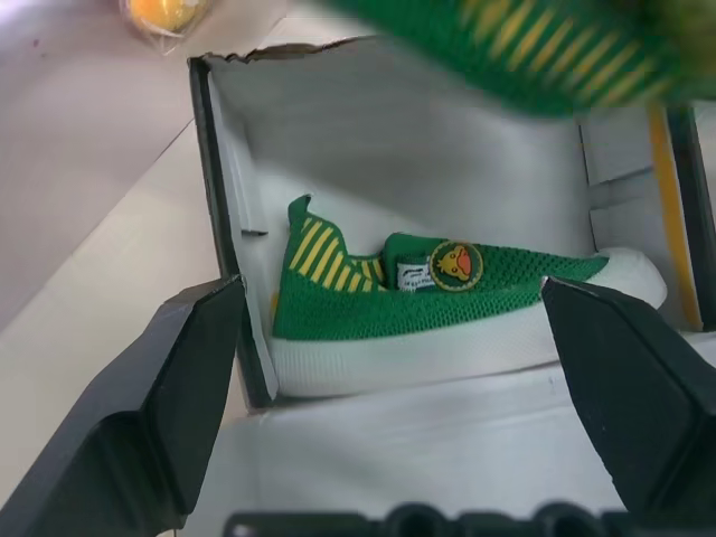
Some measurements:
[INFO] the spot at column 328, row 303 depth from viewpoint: 160 millimeters
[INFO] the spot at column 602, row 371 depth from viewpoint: 79 millimeters
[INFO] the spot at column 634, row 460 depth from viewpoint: 71 millimeters
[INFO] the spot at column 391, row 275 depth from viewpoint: 180 millimeters
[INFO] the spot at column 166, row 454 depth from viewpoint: 63 millimeters
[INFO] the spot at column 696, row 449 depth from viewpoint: 60 millimeters
